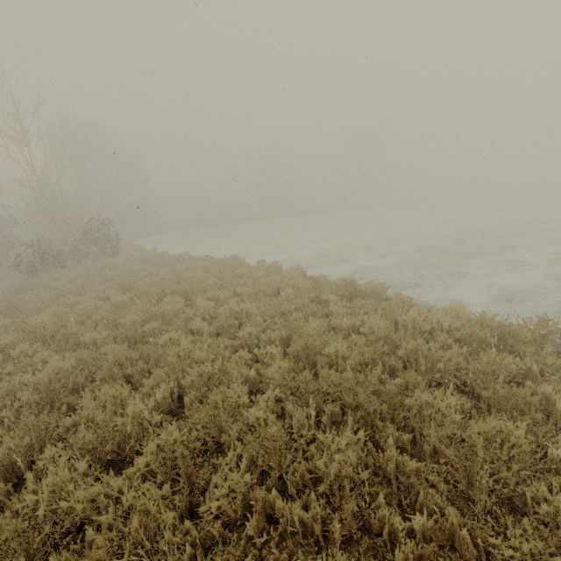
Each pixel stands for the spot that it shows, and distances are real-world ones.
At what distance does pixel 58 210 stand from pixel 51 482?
24.3 meters

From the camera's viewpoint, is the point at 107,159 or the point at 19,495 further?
the point at 107,159

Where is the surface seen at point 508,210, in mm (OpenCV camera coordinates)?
(21369, -6521, 26250)

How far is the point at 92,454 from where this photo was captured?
3.64 metres

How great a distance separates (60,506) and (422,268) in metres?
11.7

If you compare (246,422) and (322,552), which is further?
(246,422)

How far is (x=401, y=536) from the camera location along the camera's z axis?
246 centimetres

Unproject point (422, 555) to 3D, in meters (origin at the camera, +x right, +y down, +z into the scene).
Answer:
(1.18, 2.30, 2.35)

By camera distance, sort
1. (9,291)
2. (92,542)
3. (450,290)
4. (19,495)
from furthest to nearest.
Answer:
(9,291) → (450,290) → (19,495) → (92,542)

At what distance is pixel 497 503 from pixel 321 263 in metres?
11.6

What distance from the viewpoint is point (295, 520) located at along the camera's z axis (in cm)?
265

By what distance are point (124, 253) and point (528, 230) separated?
26.3 meters

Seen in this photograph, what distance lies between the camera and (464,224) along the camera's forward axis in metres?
20.4

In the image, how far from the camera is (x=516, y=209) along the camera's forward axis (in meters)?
26.2

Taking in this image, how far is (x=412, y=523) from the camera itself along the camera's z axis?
101 inches

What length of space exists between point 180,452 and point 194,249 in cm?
2520

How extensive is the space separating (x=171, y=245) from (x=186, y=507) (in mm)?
31663

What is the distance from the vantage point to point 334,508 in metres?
2.92

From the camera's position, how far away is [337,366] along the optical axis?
520 cm

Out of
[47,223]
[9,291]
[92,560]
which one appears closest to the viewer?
[92,560]

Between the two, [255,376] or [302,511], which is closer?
[302,511]
